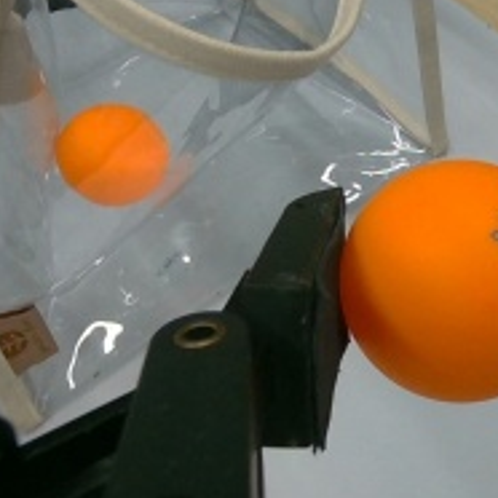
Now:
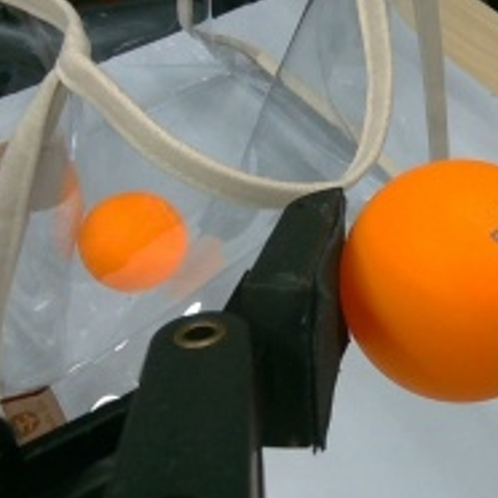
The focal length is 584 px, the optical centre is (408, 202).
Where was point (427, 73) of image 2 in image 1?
out of view
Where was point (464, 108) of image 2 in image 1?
[459, 40]
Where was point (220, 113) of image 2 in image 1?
hidden
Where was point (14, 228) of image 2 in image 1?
out of view
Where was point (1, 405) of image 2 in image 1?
out of view
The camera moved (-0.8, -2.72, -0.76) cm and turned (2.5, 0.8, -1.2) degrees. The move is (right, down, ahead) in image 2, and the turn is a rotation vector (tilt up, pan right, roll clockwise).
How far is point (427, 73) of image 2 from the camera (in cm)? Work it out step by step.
Same point in image 1: out of view, so can't triangulate
Estimated depth ≈ 27.2 cm
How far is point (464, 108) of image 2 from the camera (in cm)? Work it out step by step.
Same point in image 1: (459, 40)
Lens distortion: small
With the camera's turn undone = (459, 40) rotated by (-2.5, -0.8, 1.2) degrees = (453, 68)
Parallax in y = 68 - 108 = -40 px
Pixels from centre = 68 - 202 = -134 px
Depth = (focal length · move down - pixels from centre · move ahead) / parallax = (584 · (-2.72) - (-134) · (-0.76)) / (-40) = (-1588.48 - 101.84) / (-40) = -1690.32 / (-40) = 42.3 cm
